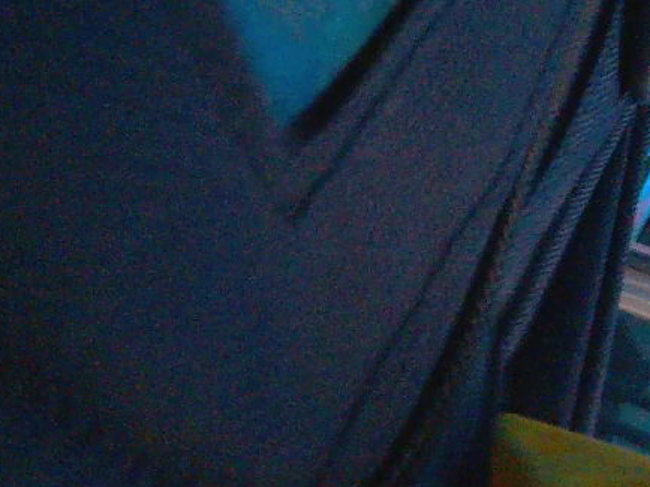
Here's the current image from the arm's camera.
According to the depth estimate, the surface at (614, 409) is 70.9 centimeters from the camera.
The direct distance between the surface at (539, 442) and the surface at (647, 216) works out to 62.8 centimeters.
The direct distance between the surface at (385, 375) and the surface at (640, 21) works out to 10.7 centimeters.
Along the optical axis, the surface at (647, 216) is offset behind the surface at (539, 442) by 54.2 centimeters.
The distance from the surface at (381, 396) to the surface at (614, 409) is 74.0 centimeters.
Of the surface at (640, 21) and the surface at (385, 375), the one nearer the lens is the surface at (385, 375).
